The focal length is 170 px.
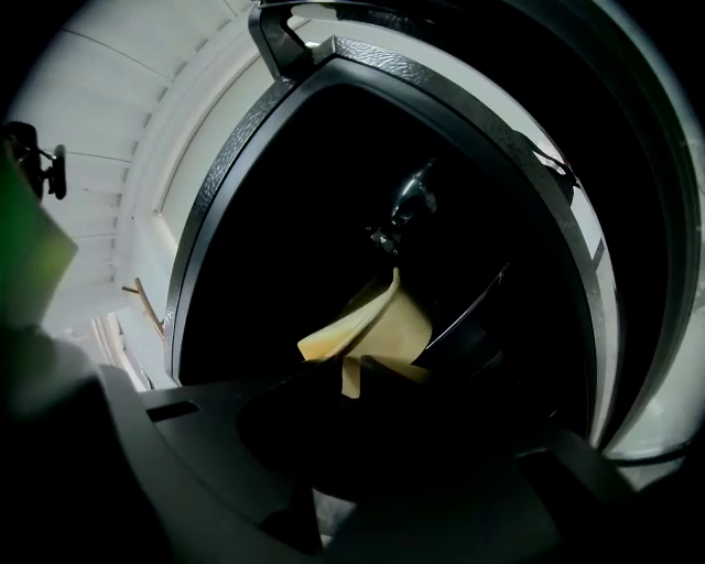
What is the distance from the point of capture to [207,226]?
7.4 centimetres

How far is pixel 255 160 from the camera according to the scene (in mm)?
64

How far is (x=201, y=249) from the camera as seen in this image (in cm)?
7.8

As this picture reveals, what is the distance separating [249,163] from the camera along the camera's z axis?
64 mm

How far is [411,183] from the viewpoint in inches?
3.52

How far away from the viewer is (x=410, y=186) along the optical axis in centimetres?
9.0

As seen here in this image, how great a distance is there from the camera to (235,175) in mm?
66
